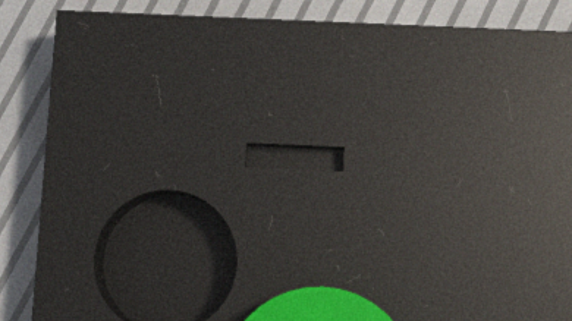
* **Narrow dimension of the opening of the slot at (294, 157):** 0.3 inches
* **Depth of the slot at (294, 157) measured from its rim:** 0.2 inches
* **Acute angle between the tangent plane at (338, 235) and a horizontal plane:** 0 degrees
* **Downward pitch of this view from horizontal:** 81 degrees
